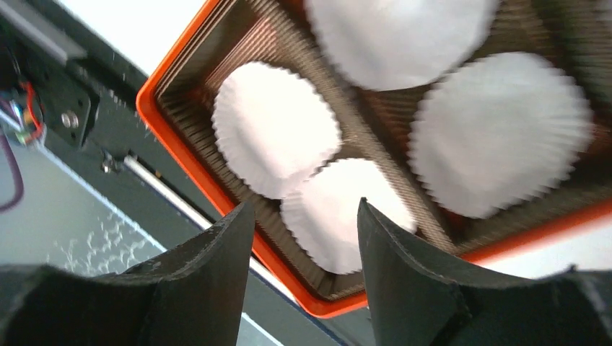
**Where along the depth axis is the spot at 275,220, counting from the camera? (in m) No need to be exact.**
I'd estimate 0.24 m.

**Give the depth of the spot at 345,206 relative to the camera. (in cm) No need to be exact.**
Close to 25 cm.

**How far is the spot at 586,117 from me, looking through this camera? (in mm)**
Roughly 161 mm.

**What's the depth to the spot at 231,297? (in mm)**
It's about 105 mm away.

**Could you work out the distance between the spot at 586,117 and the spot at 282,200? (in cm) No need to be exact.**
roughly 19 cm

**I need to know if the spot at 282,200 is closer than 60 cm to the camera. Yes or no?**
yes

